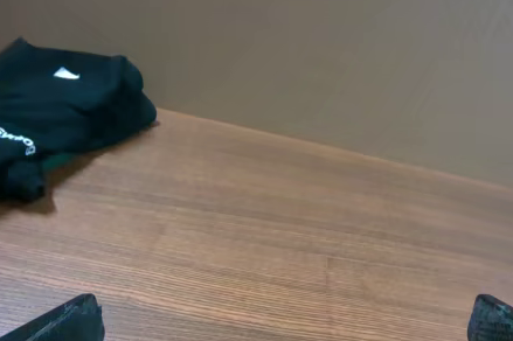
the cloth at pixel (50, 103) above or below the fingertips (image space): above
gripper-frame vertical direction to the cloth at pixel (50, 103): down
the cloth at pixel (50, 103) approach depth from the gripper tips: 347 mm
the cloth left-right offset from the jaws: left by 270 mm
